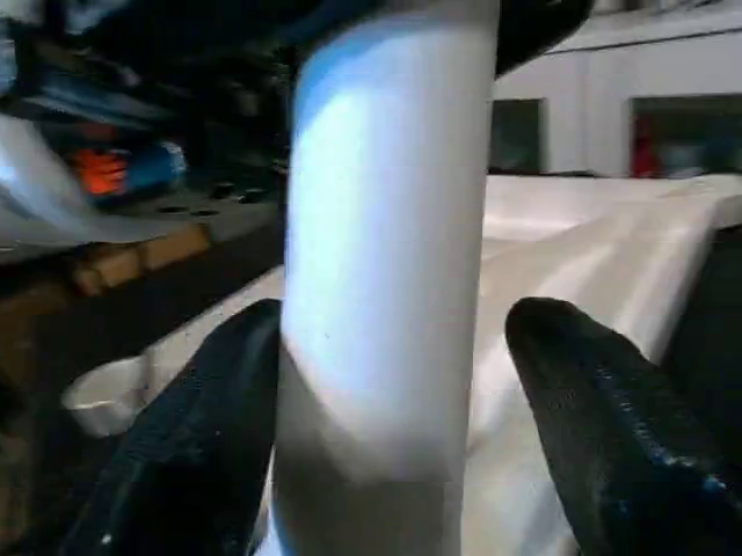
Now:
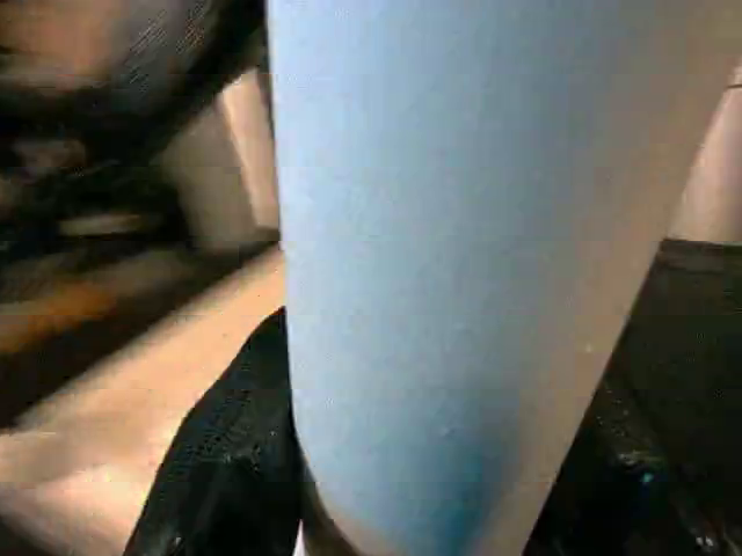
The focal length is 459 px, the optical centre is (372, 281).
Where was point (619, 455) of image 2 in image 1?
on the gripper
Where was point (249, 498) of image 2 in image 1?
on the gripper
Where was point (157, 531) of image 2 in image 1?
on the gripper
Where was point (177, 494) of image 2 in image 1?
on the gripper
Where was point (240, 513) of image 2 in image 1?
on the gripper
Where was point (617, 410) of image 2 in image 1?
on the gripper
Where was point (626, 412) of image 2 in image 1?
on the gripper
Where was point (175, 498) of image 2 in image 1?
on the gripper
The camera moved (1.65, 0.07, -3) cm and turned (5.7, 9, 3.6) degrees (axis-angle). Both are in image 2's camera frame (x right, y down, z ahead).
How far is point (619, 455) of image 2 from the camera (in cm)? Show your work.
Match in image 1: it moves with the camera, so can't triangulate
Estimated depth ~ 6.3 cm
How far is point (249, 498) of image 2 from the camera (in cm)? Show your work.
Match in image 1: it moves with the camera, so can't triangulate
Estimated depth ~ 6.5 cm
